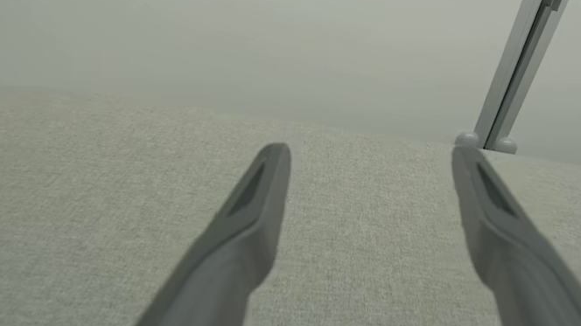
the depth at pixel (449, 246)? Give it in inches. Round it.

11 inches

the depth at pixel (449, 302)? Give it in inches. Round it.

9 inches

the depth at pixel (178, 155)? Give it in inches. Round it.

14 inches

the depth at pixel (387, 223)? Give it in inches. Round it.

11 inches

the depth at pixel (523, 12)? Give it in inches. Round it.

23 inches

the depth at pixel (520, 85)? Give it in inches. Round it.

25 inches

